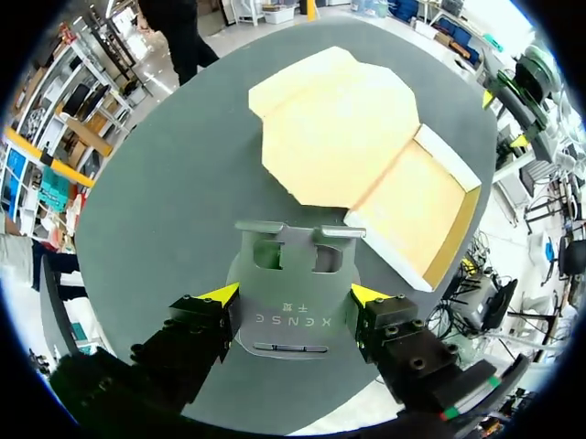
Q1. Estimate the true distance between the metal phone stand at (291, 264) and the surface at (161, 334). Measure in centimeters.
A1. ~6.8 centimeters

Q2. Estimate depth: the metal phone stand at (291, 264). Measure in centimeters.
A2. ~9.0 centimeters

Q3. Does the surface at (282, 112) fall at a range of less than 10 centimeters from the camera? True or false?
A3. false

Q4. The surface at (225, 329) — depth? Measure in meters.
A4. ~0.074 meters

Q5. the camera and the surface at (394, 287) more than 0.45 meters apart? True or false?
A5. false

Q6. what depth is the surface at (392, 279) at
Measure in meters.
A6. ~0.216 meters

